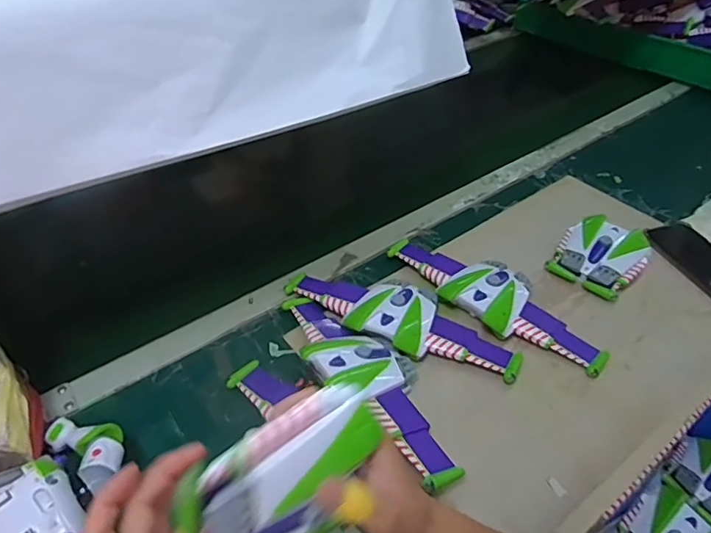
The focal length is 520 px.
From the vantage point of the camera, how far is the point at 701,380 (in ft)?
1.926

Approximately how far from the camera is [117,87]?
40.5 cm

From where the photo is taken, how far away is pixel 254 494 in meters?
0.266

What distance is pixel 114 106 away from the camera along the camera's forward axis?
408mm

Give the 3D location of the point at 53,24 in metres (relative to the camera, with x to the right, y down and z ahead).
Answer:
(-0.216, -0.173, 0.369)

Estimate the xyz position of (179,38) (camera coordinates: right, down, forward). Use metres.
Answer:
(-0.142, -0.184, 0.417)

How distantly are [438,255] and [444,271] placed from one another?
0.113ft

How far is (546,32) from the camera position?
1304 millimetres

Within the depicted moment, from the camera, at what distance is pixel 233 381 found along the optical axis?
566mm

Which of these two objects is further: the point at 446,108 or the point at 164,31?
the point at 446,108

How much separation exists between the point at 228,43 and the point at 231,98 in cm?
4.6

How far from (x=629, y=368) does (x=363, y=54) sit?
0.449 meters

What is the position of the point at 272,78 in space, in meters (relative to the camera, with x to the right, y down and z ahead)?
(-0.076, -0.173, 0.479)

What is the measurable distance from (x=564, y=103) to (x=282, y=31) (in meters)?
1.160

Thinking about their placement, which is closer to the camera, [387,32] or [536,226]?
[387,32]

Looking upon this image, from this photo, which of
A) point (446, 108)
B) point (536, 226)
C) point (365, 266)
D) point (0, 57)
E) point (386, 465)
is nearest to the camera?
point (386, 465)

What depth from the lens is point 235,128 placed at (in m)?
0.472

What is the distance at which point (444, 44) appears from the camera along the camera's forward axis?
0.551 meters

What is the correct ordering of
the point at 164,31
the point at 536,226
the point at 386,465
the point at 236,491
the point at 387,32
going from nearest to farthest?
1. the point at 236,491
2. the point at 386,465
3. the point at 164,31
4. the point at 387,32
5. the point at 536,226

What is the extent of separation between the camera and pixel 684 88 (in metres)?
1.089

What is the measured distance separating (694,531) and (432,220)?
50.5 cm

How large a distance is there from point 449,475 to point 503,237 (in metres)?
0.420
